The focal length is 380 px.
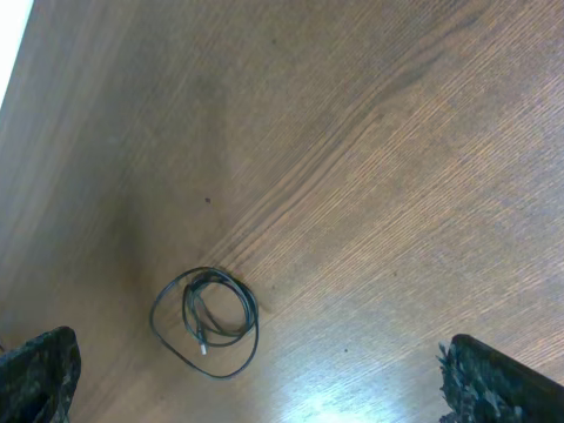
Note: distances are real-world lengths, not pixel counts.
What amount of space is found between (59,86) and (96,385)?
1.532 ft

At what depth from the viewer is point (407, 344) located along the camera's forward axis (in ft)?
1.211

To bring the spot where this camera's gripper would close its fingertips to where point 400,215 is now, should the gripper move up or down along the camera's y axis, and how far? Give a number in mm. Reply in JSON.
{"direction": "up", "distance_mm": 31}

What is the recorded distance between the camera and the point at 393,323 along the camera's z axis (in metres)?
0.369

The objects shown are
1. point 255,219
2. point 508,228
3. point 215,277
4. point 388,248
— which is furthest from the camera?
point 215,277

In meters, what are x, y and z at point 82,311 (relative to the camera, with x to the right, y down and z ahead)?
(-0.309, 0.155, 0.575)

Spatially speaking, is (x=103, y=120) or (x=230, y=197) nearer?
(x=230, y=197)

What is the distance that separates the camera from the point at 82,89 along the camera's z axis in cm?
46.2

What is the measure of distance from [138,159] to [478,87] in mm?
361

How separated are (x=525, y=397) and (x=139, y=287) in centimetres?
50.2

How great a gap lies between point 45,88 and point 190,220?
276mm

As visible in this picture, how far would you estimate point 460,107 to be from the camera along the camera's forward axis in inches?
11.88

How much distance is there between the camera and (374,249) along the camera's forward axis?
359mm

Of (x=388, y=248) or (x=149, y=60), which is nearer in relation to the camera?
(x=388, y=248)

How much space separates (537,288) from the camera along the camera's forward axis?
312mm

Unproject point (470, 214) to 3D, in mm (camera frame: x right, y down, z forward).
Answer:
(154, 2, 318)

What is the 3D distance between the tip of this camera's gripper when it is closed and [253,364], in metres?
0.393

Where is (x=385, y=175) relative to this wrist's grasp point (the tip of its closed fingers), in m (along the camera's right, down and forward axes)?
(0.095, -0.066, 0.243)

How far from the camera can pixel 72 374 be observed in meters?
0.090

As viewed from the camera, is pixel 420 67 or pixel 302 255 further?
pixel 302 255

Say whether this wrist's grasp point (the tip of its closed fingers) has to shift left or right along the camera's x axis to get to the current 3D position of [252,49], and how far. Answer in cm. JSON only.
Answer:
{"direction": "left", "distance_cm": 2.4}

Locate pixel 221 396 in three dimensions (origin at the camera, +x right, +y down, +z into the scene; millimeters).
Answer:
(-79, 241, 492)

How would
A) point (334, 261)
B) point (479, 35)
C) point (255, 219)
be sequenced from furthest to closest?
point (255, 219)
point (334, 261)
point (479, 35)

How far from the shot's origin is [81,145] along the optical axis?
1.599 ft

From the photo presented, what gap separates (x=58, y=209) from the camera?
0.542 m

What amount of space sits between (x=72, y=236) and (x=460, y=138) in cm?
51.4

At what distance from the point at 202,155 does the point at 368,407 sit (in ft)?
1.051
